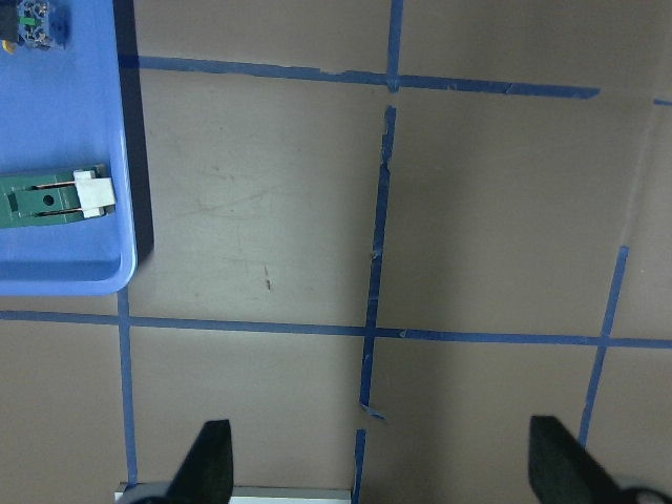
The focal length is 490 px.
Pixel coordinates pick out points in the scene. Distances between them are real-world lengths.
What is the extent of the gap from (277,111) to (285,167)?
0.159 feet

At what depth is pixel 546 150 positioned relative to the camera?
1.459ft

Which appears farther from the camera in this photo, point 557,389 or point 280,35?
point 557,389

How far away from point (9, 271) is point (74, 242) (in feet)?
0.200

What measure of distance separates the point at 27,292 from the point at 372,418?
0.352 metres

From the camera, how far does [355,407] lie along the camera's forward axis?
0.510m

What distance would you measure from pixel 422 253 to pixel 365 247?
0.055 meters

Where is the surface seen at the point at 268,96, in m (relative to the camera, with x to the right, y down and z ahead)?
(-0.061, -0.137, 0.423)

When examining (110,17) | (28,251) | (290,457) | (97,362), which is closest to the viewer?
(110,17)

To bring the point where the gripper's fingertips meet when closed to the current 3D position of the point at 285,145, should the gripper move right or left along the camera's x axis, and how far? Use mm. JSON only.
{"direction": "left", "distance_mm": 61}

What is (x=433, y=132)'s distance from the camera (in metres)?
0.437

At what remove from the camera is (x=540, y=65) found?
1.394 feet

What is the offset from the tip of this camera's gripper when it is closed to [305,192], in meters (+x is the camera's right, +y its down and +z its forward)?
(-0.044, -0.114, 0.287)

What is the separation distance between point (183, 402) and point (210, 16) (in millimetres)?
368

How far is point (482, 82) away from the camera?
1.401 ft

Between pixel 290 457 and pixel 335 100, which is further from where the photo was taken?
pixel 290 457

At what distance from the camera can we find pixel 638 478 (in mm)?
548

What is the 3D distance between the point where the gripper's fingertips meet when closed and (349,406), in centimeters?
36.4

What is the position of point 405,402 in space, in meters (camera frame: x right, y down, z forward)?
(0.070, 0.156, 0.510)

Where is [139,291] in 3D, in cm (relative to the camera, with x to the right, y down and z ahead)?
(-19.1, 3.6, 46.7)

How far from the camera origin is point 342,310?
1.574 feet

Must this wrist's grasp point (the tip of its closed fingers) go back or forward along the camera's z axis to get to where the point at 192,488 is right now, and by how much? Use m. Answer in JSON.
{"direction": "back", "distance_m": 0.049}

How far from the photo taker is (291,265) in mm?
466

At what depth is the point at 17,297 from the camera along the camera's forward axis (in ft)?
1.522

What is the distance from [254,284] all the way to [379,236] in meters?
0.128

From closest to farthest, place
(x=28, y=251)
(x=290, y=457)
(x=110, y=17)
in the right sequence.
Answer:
1. (x=110, y=17)
2. (x=28, y=251)
3. (x=290, y=457)
